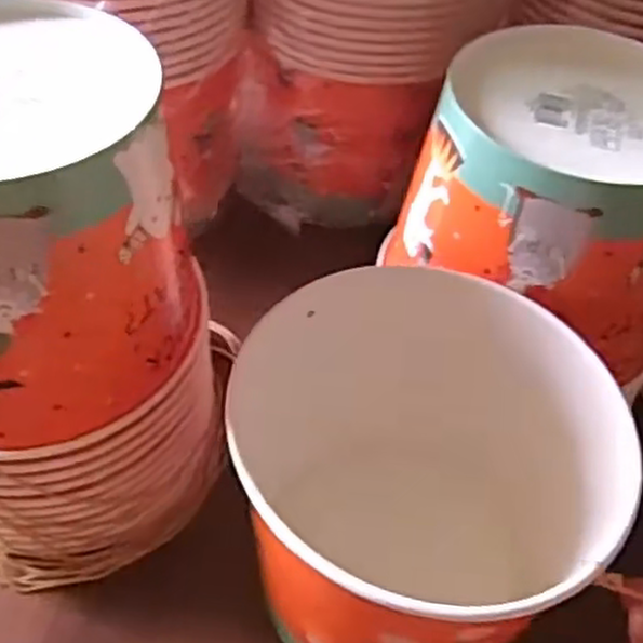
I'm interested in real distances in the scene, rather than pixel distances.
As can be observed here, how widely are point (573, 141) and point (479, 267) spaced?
7.2cm

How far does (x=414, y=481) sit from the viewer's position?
402mm

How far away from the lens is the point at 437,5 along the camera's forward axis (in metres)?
0.463

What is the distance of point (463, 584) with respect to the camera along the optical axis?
400mm

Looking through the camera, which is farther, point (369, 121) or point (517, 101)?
point (369, 121)

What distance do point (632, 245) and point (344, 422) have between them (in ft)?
0.506

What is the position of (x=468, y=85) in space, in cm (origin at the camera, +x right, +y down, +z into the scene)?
(7.1, -11.4, 39.9)

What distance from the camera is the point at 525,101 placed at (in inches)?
15.82

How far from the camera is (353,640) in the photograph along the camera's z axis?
0.350 meters

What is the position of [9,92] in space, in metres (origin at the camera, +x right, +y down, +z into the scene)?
(-0.125, -0.092, 0.328)

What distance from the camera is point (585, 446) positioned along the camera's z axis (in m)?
0.372

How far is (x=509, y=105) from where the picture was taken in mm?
399

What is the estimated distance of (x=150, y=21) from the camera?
0.448m

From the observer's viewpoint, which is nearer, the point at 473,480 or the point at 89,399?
the point at 89,399

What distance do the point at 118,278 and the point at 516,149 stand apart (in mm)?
182

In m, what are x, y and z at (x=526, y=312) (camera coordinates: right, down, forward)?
(0.092, -0.004, 0.379)

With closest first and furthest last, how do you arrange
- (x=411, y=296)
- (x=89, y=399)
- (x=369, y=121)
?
(x=89, y=399), (x=411, y=296), (x=369, y=121)

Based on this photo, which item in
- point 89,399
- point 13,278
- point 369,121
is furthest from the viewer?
point 369,121

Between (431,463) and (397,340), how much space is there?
6.0 cm

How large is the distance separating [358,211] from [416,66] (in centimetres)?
13.1

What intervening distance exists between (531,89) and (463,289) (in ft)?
0.358

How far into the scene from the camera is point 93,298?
12.81 inches
